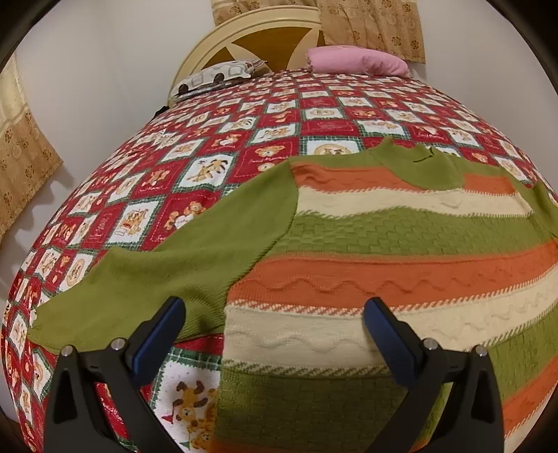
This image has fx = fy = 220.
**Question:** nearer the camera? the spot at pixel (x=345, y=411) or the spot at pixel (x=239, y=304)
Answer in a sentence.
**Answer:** Between the spot at pixel (x=345, y=411) and the spot at pixel (x=239, y=304), the one closer to the camera is the spot at pixel (x=345, y=411).

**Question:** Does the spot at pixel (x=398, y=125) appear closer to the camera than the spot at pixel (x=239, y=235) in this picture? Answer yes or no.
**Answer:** No

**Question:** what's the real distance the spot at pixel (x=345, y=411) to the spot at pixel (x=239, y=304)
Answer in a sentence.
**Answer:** A string stretched from the spot at pixel (x=345, y=411) to the spot at pixel (x=239, y=304) would measure 8.8 cm.

